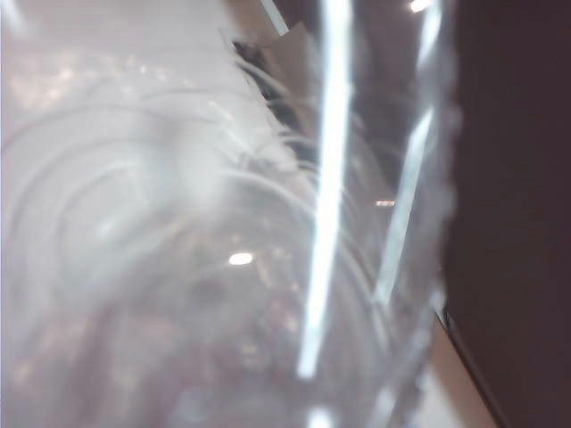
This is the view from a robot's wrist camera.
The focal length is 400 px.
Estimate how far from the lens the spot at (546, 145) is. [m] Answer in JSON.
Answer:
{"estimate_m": 0.461}
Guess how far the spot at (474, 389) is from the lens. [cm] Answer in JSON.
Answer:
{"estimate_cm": 59.9}
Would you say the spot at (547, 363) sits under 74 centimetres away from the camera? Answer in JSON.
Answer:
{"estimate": true}
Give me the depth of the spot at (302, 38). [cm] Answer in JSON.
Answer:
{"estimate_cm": 56.3}
